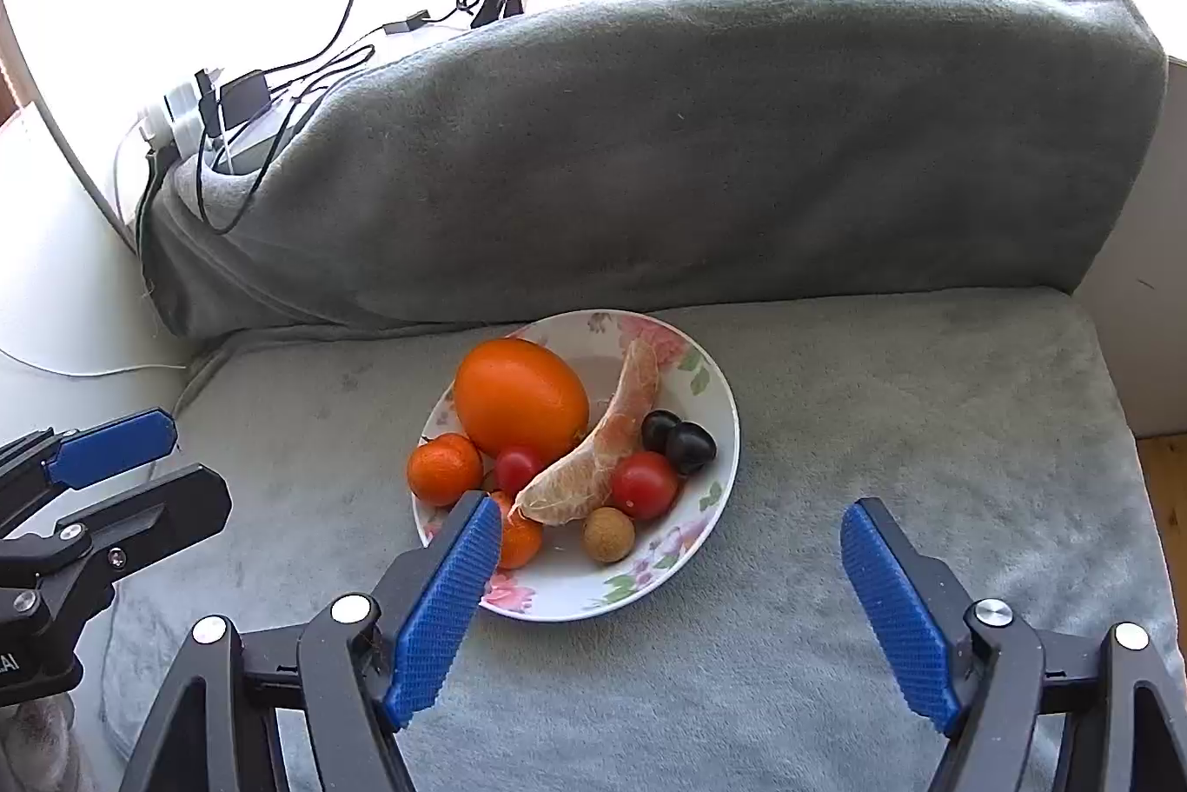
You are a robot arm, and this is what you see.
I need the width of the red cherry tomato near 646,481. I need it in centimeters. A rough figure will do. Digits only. 3
